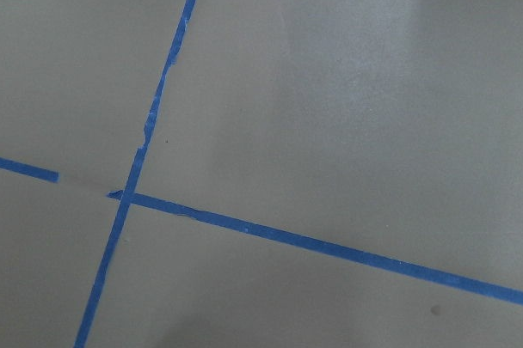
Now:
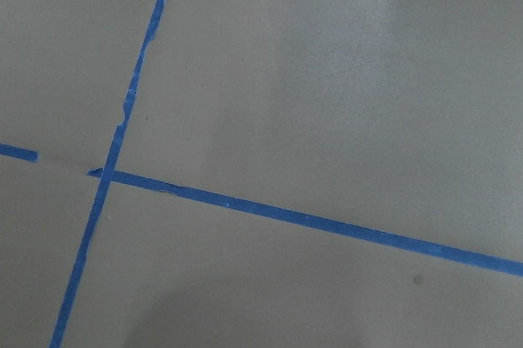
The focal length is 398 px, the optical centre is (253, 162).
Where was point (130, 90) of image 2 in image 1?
[151, 113]
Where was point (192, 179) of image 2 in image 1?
[211, 203]
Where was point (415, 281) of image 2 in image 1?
[433, 311]
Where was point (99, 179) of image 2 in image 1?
[119, 201]
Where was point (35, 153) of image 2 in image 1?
[56, 174]
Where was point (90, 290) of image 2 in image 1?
[108, 312]
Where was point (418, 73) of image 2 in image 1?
[437, 103]
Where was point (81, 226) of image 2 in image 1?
[100, 248]
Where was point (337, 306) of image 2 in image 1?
[355, 335]
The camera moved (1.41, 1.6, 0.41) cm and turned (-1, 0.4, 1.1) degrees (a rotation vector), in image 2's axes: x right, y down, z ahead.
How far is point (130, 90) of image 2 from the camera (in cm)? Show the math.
In image 1: (151, 113)
Lens distortion: small
Without the rotation = (151, 113) rotated by (1, -0.4, -1.1) degrees = (147, 108)
Parallax in y = 108 - 90 = 18 px
Pixels from centre = 108 - 162 = -54 px
Depth = (focal length × move down - pixels from centre × move ahead) / parallax = (398 × 1.6 - (-54) × 0.41) / 18 = (636.8 - (-22.14)) / 18 = 658.94 / 18 = 36.6 cm
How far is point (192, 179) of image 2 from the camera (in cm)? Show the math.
In image 1: (211, 203)
Lens distortion: small
Without the rotation = (211, 203) rotated by (1, -0.4, -1.1) degrees = (209, 197)
Parallax in y = 197 - 179 = 18 px
Pixels from centre = 197 - 162 = 35 px
Depth = (focal length × move down - pixels from centre × move ahead) / parallax = (398 × 1.6 - 35 × 0.41) / 18 = (636.8 - 14.35) / 18 = 622.45 / 18 = 34.6 cm
